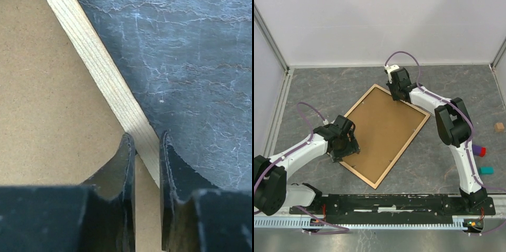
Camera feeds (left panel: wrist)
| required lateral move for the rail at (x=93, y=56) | left |
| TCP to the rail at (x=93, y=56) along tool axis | 1.3 in |
